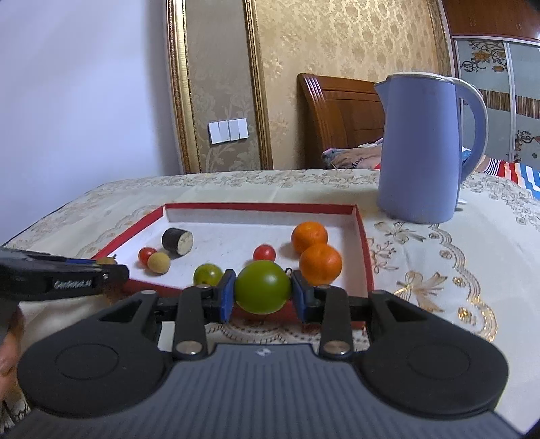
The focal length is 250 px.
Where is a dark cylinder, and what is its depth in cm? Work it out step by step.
Location: (176, 240)
Opposite edges: (161, 238), (192, 246)
Apparent size = √((192 - 161)² + (246 - 238)²) = 32 px
Physical size ≈ 4.2 cm
Distance = focal length × physical size / apparent size = 250 × 4.2 / 32 = 32.8 cm
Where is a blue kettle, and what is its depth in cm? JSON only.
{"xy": [419, 148], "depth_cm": 31.1}
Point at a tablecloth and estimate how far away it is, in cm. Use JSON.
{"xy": [438, 263], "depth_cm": 24.0}
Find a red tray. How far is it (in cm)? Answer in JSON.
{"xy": [367, 256], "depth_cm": 23.0}
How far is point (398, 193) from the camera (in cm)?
35.5
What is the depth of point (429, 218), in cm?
33.0
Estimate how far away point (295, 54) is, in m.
1.110
